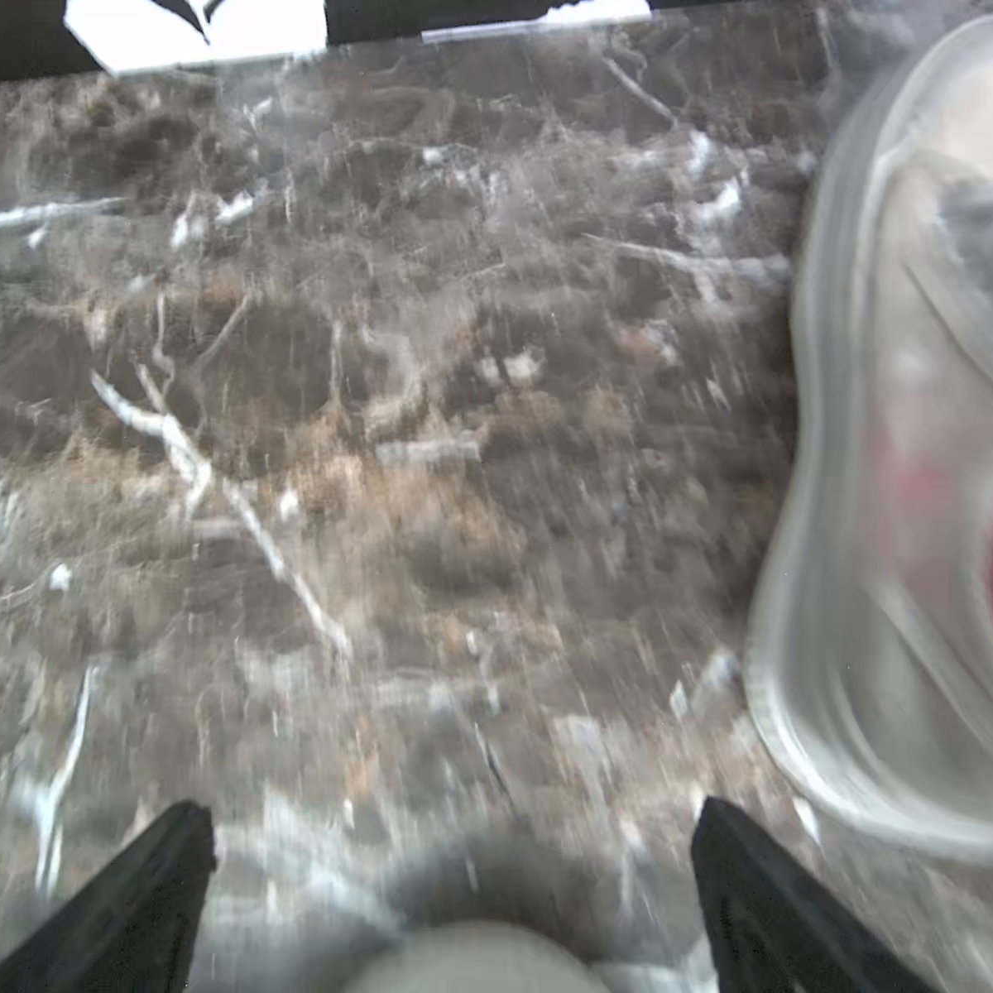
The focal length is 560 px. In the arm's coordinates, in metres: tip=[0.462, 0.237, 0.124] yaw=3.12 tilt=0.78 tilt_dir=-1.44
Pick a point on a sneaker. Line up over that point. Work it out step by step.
Sneaker: at (965, 708)
Spot straight below the gripper: (493, 764)
Error right in the picture ≈ 0.107 m
Error up in the picture ≈ 0.019 m
Picture right, in the arm's axes = (cos(yaw), sin(yaw)) = (cos(3.12), sin(3.12)) = (-1.000, 0.022)
Picture up, in the arm's axes = (-sin(yaw), cos(yaw)) = (-0.022, -1.000)
Move = error right · picture right + error up · picture up = 0.107 · (-1.000, 0.022) + 0.019 · (-0.022, -1.000) = (-0.107, -0.017) m
Goal = tip + move = (0.462, 0.237) + (-0.107, -0.017) = (0.355, 0.220) m
Distance to move = √((-0.107)² + (-0.017)²) = 0.108 m
Lined up before moving (within 0.02 m)? 0.108 ≥ 0.02, so no
